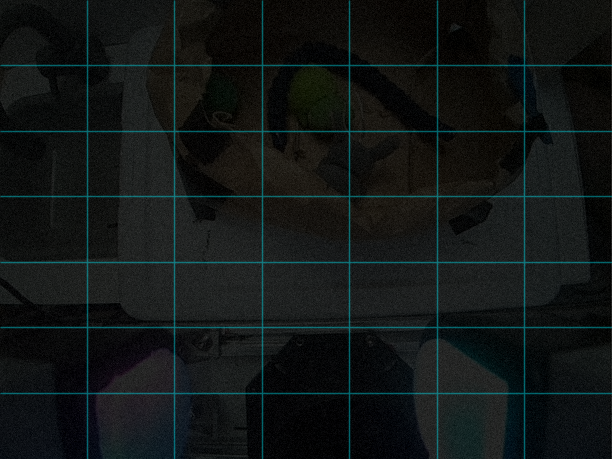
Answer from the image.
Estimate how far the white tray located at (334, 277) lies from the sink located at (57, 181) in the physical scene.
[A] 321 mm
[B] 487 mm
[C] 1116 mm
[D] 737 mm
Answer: [A]
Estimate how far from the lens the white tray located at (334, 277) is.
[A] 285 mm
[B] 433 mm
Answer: [A]
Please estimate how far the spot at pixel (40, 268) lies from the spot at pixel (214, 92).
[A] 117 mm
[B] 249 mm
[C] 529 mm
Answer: [B]
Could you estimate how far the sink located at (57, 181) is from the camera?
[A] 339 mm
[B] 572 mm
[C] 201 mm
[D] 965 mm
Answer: [A]
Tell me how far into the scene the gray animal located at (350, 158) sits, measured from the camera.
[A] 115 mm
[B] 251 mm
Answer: [B]
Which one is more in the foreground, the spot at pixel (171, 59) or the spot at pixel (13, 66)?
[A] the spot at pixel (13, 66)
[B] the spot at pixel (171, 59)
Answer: [B]
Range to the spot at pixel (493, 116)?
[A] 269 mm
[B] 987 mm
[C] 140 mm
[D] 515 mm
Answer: [A]
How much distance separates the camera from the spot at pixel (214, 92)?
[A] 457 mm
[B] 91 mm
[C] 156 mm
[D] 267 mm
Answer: [D]
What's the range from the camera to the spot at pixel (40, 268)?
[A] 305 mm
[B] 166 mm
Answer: [A]
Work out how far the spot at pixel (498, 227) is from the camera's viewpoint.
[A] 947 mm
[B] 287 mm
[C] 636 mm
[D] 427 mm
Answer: [B]
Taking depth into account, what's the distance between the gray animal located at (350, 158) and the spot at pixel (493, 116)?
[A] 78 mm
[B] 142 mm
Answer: [B]
